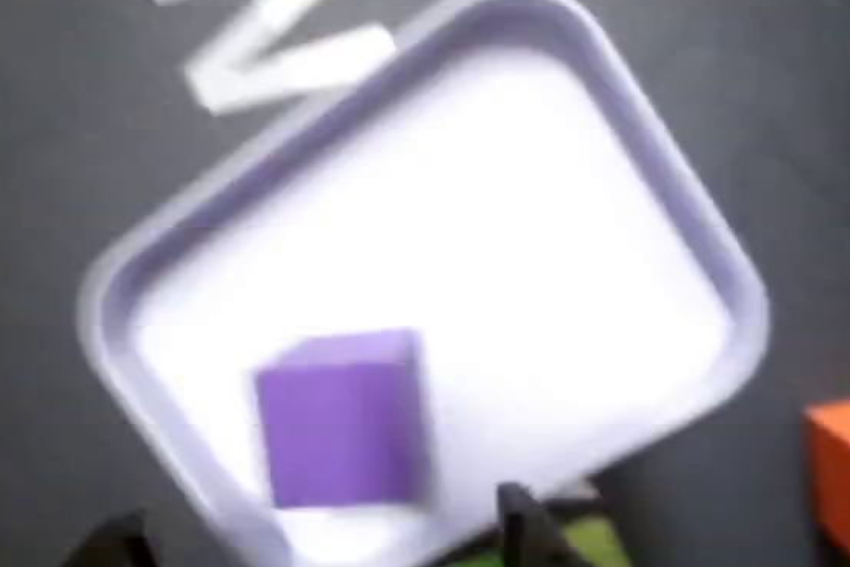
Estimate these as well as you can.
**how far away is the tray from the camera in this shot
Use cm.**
Somewhere near 11.2 cm.

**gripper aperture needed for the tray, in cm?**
I'd say 12.0 cm.

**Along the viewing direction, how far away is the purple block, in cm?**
The depth is 8.5 cm.

